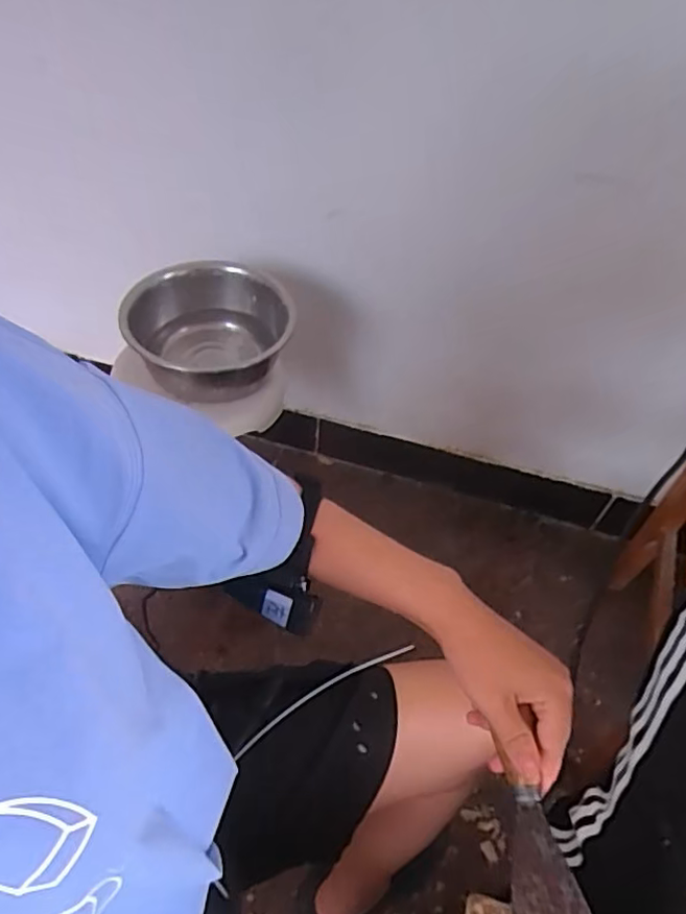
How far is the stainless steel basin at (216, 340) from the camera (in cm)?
97.9
